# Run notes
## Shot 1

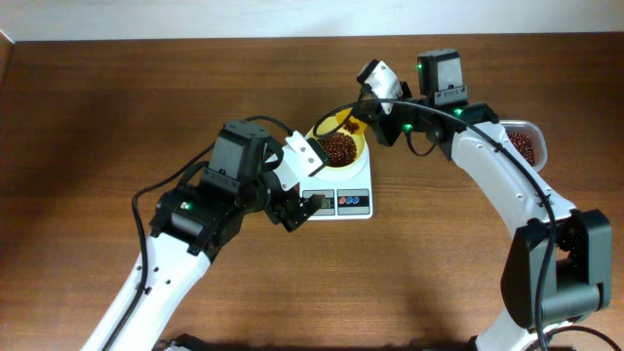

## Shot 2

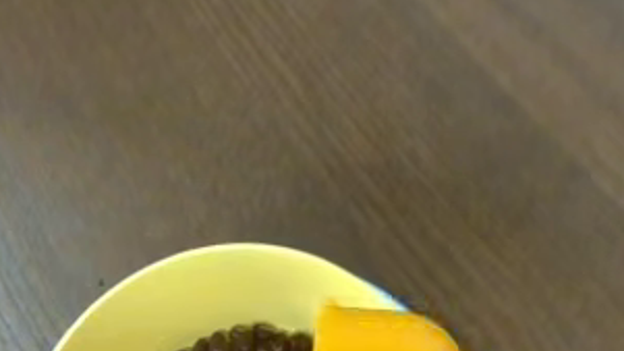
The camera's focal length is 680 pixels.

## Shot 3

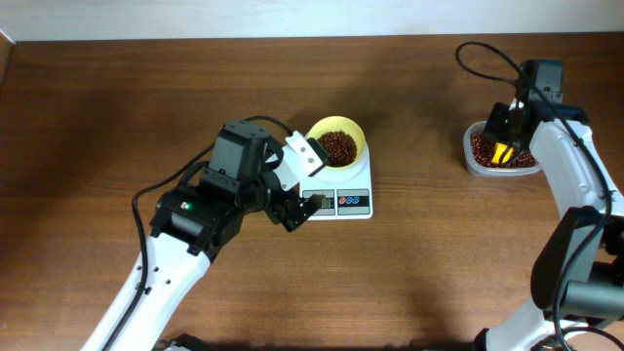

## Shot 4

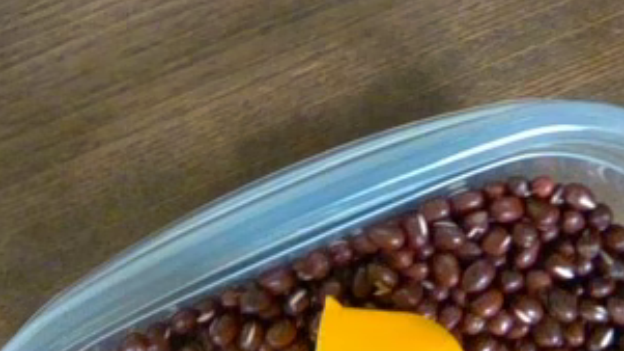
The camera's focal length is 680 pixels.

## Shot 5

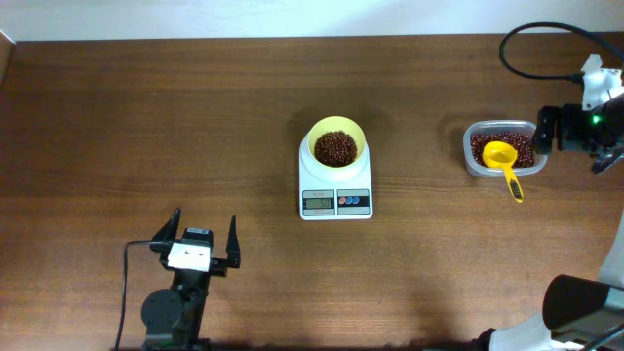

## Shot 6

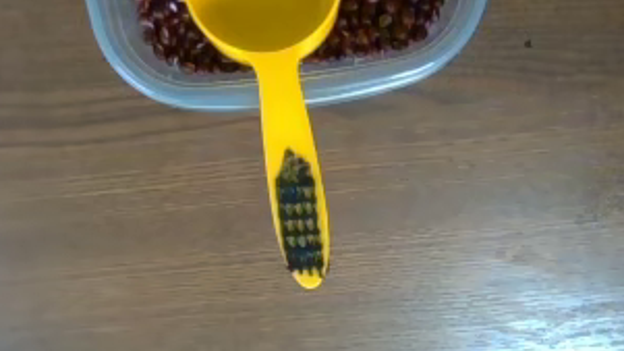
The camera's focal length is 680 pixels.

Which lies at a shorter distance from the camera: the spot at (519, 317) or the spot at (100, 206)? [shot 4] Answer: spot at (519, 317)
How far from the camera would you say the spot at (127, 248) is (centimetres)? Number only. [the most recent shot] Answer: 36.2
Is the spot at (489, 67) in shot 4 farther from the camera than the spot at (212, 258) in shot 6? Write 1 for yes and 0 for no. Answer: 0
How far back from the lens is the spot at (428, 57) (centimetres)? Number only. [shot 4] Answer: 19.8
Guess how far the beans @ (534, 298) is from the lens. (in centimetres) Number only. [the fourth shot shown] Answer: 14.9
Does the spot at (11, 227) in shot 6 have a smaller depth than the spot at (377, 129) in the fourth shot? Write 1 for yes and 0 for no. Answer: 0
